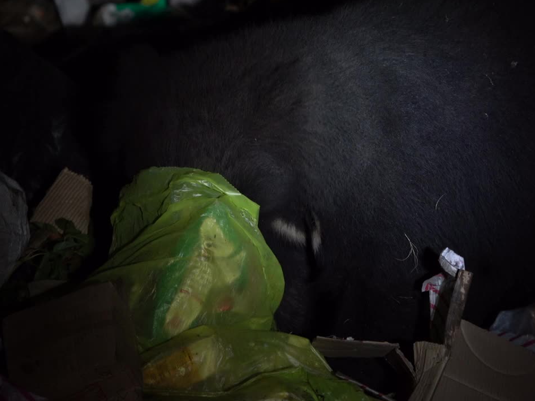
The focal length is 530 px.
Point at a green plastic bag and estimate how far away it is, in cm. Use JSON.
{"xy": [189, 256], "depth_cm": 73.6}
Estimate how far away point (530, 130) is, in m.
0.84
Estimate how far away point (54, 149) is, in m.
1.06
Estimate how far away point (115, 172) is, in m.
1.01
